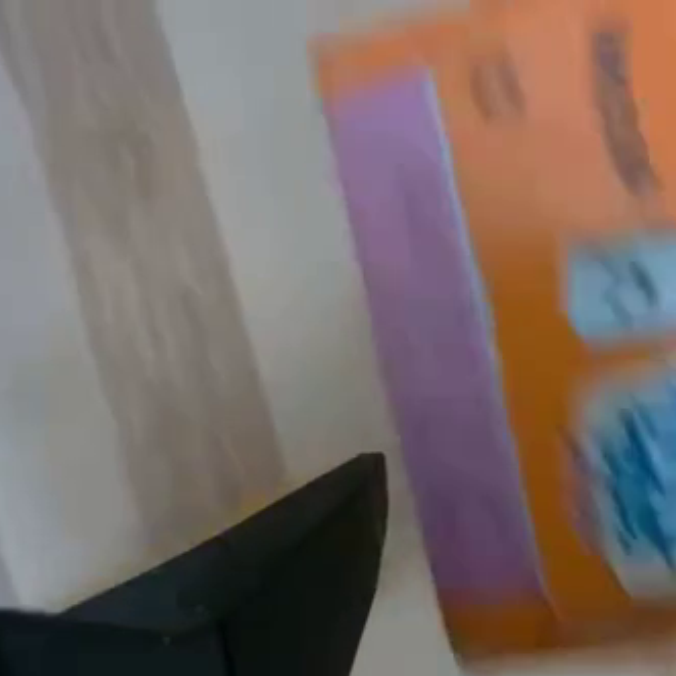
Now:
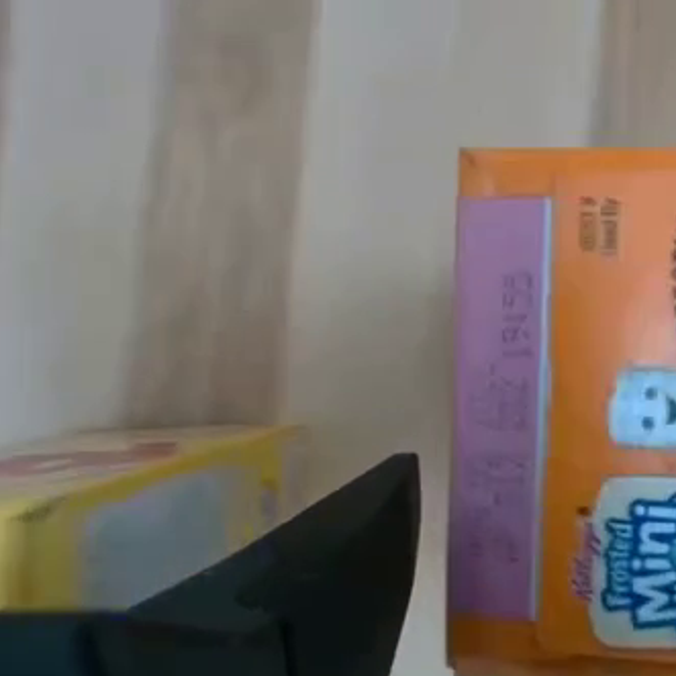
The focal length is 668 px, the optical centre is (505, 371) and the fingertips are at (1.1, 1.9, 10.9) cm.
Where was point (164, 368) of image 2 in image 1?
[167, 480]
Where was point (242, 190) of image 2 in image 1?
[172, 274]
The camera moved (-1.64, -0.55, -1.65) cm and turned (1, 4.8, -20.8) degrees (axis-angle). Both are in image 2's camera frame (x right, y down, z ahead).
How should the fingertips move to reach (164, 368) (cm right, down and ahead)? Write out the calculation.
Match in image 1: (167, 480)
Lens distortion: small
Without the rotation = (167, 480) rotated by (-1, -4.8, 20.8) degrees = (74, 353)
Disparity in x = 74 − 164 = -90 px
Pixels from centre = 74 − 505 = -431 px
Depth = (focal length × move right − pixels from centre × move ahead) ÷ disparity = (668 × (-1.64) − (-431) × (-1.65)) ÷ (-90) = (-1095.52 − 711.15) ÷ (-90) = -1806.67 ÷ (-90) = 20.1 cm
Right of the camera = (x − centre x) × depth ÷ focal length = (164 − 505) × 20.1 ÷ 668 = -10.3 cm
Down from the camera = (y − centre y) × depth ÷ focal length = (368 − 371) × 20.1 ÷ 668 = -0.1 cm
Offset = (right, down, depth) − fingertips = (-10.3, -0.1, 20.1) − (1.1, 1.9, 10.9) = (-11.4, -2.0, 9.2) cm
Between the fingers? no
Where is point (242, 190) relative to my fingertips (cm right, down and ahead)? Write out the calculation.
Match in image 1: (172, 274)
Lens distortion: small
Without the rotation = (172, 274) rotated by (-1, -4.8, 20.8) degrees = (159, 155)
Disparity in x = 159 − 242 = -83 px
Pixels from centre = 159 − 505 = -346 px
Depth = (focal length × move right − pixels from centre × move ahead) ÷ disparity = (668 × (-1.64) − (-346) × (-1.65)) ÷ (-83) = (-1095.52 − 570.9) ÷ (-83) = -1666.42 ÷ (-83) = 20.1 cm
Right of the camera = (x − centre x) × depth ÷ focal length = (242 − 505) × 20.1 ÷ 668 = -7.9 cm
Down from the camera = (y − centre y) × depth ÷ focal length = (190 − 371) × 20.1 ÷ 668 = -5.4 cm
Offset = (right, down, depth) − fingertips = (-7.9, -5.4, 20.1) − (1.1, 1.9, 10.9) = (-9.0, -7.3, 9.2) cm
Between the fingers? no
